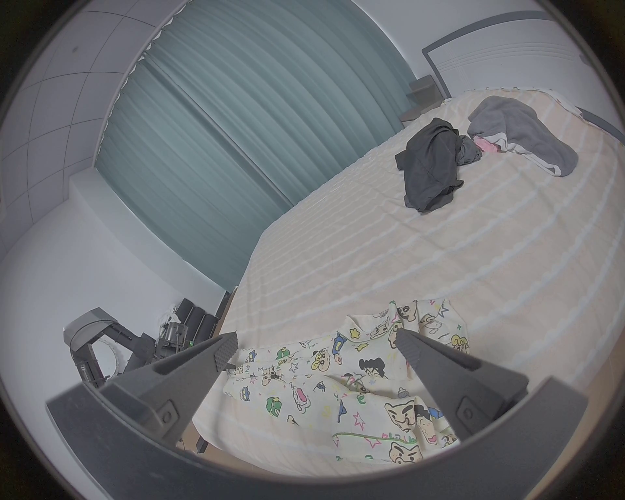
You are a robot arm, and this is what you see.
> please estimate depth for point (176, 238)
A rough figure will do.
roughly 179 cm
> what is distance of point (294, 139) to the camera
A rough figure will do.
roughly 129 cm
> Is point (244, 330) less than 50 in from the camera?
yes
